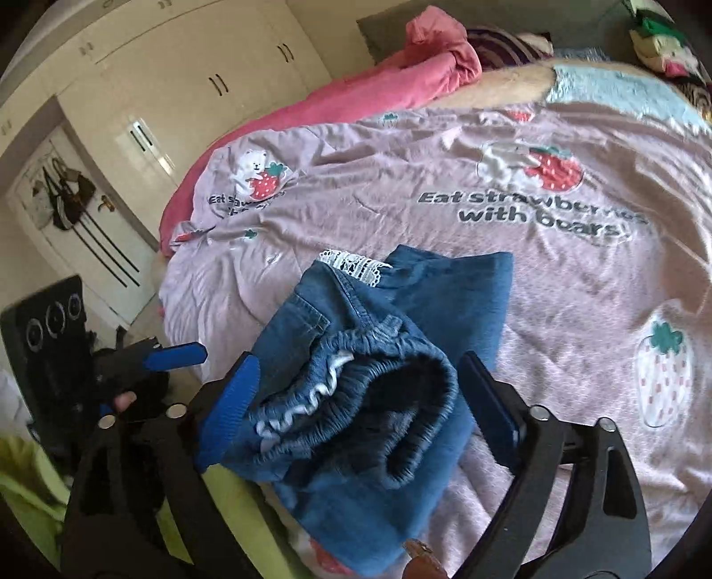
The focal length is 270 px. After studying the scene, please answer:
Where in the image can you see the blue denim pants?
[378, 379]

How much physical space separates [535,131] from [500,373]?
1.236 ft

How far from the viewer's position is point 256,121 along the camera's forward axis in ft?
2.654

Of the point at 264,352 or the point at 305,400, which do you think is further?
the point at 264,352

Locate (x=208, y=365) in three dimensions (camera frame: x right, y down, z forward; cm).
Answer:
(-19.1, 10.5, 31.1)

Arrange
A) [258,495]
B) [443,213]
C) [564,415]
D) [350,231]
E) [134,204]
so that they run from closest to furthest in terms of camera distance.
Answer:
[564,415] → [258,495] → [443,213] → [350,231] → [134,204]

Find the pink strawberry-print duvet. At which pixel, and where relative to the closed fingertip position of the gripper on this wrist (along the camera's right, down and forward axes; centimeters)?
[556, 276], offset (15.6, -4.3, 4.4)

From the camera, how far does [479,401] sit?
8.7 cm

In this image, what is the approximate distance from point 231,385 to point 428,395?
9.7 centimetres

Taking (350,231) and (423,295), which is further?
(350,231)

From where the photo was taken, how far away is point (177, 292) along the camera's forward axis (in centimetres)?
47.0

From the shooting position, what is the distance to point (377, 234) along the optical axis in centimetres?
31.1

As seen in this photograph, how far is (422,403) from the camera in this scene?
132mm

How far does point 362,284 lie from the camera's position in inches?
8.03

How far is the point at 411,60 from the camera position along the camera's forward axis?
90.5 cm

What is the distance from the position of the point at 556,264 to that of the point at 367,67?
2.672 meters

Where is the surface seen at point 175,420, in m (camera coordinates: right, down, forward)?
(-0.055, 0.041, 0.063)

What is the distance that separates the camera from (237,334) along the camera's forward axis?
311 mm

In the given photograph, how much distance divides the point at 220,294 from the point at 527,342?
0.395 metres
